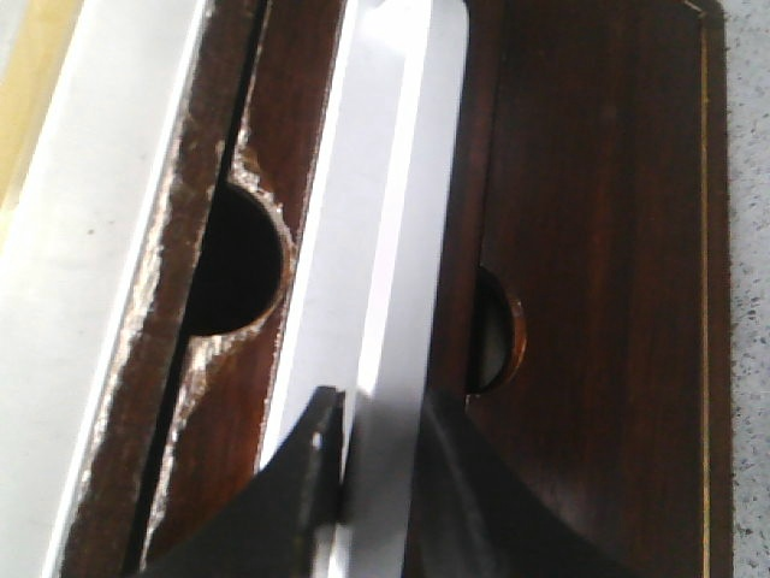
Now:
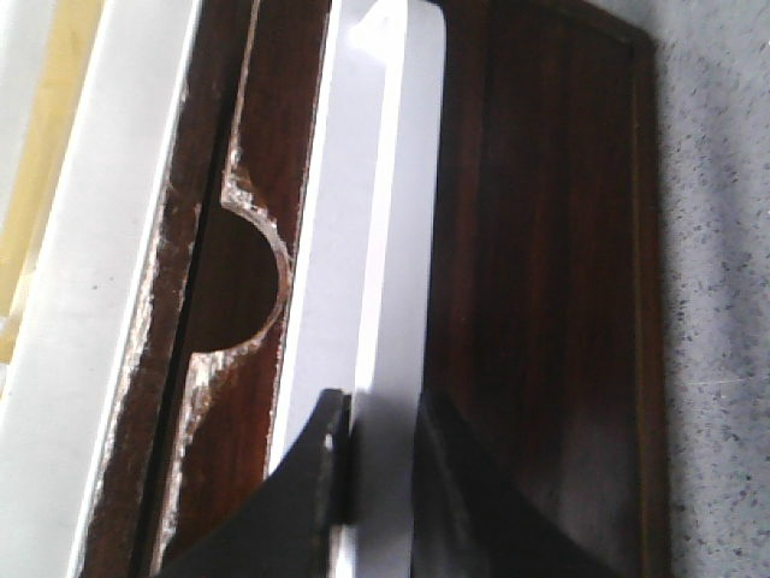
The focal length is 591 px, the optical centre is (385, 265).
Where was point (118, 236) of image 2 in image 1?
[122, 173]
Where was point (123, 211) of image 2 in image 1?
[130, 143]
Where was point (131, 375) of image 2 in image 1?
[132, 341]
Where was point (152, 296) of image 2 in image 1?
[161, 247]
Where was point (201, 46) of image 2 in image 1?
out of view
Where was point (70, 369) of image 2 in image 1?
[55, 329]
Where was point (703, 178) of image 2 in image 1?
out of view
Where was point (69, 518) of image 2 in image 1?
[44, 515]
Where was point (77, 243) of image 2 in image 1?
[72, 177]
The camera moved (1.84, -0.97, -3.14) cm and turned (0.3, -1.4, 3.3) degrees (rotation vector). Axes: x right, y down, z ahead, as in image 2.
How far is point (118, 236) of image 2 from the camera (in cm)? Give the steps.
Match in image 1: (122, 173)
Lens distortion: small
Without the rotation = (122, 173) rotated by (-0.3, 1.4, -3.3) degrees = (135, 192)
Parallax in y = 192 - 236 = -44 px
Pixels from centre = 192 - 265 = -73 px
Depth = (focal length · move down - pixels from centre · move ahead) / parallax = (591 · (-0.97) - (-73) · (-3.14)) / (-44) = (-573.27 - 229.22) / (-44) = -802.49 / (-44) = 18.2 cm
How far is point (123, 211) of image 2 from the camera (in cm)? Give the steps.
Match in image 1: (130, 143)
Lens distortion: small
Without the rotation = (130, 143) rotated by (-0.3, 1.4, -3.3) degrees = (141, 162)
Parallax in y = 162 - 211 = -49 px
Pixels from centre = 162 - 265 = -103 px
Depth = (focal length · move down - pixels from centre · move ahead) / parallax = (591 · (-0.97) - (-103) · (-3.14)) / (-49) = (-573.27 - 323.42) / (-49) = -896.69 / (-49) = 18.3 cm
